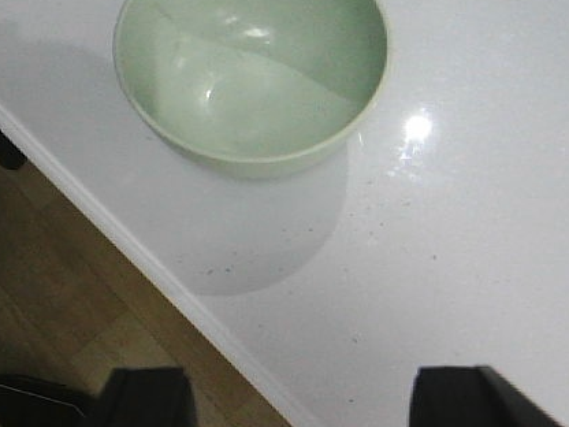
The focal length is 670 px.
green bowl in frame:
YES.
